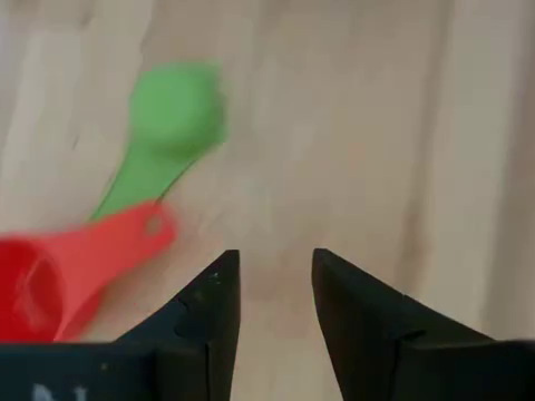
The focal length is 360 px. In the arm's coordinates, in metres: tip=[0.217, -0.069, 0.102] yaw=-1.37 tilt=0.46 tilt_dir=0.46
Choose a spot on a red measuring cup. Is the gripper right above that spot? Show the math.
Red measuring cup: at (33, 277)
Going straight down, the gripper lands at: (285, 251)
Error right in the image ≈ -0.170 m
Error up in the image ≈ -0.017 m
Image right, in the arm's axes = (cos(yaw), sin(yaw)) = (cos(-1.37), sin(-1.37)) = (0.199, -0.980)
Image up, in the arm's axes = (-sin(yaw), cos(yaw)) = (0.980, 0.199)
Move = error right * image right + error up * image up = -0.170 * (0.199, -0.980) + (-0.017) * (0.980, 0.199) = (-0.050, 0.163) m
Goal = tip + move = (0.217, -0.069) + (-0.050, 0.163) = (0.167, 0.094) m
Length of the move = sqrt((-0.050)^2 + 0.163^2) = 0.170 m
Lined up (within 0.02 m)? 0.170 >= 0.02, so no
